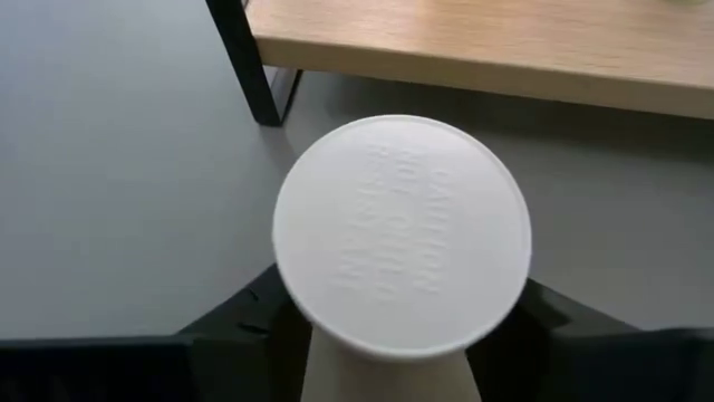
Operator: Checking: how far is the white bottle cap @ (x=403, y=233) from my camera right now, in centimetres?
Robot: 6.5
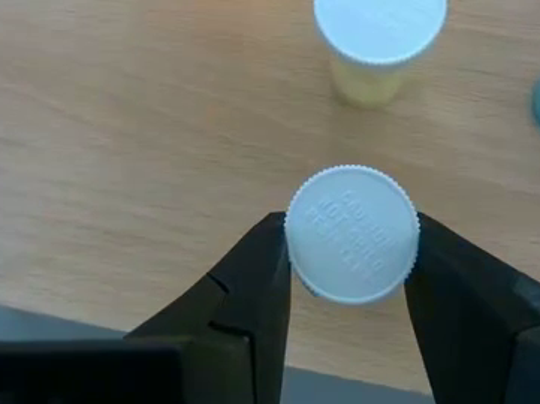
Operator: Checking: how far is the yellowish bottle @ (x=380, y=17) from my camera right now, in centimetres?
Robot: 9.7
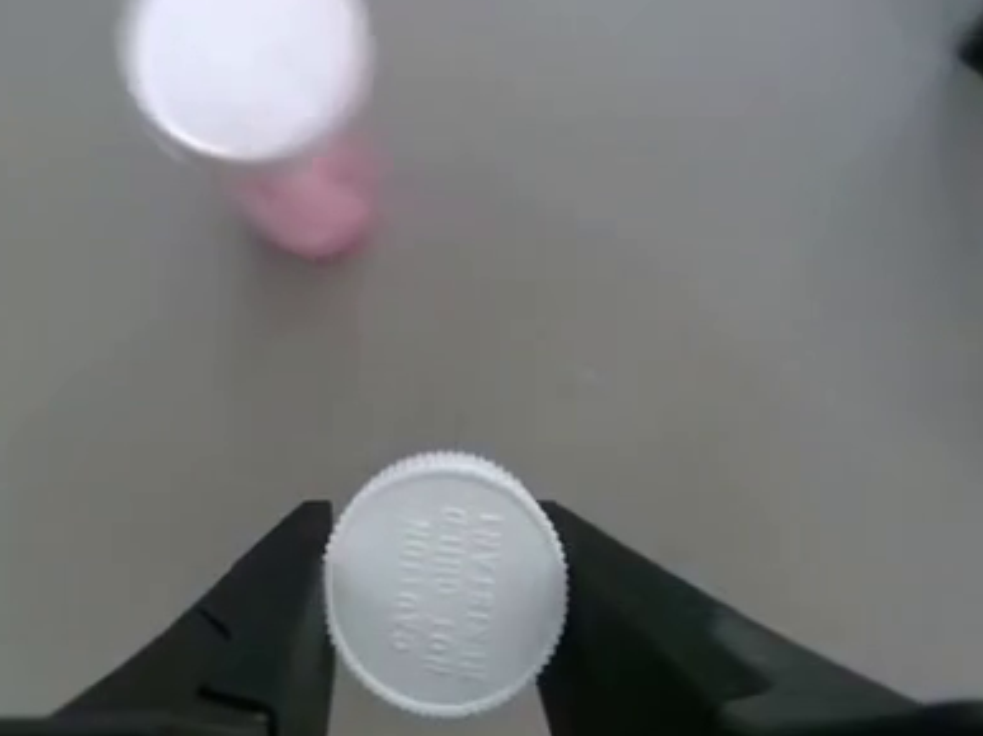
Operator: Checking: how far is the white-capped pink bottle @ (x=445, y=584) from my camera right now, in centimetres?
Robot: 8.7
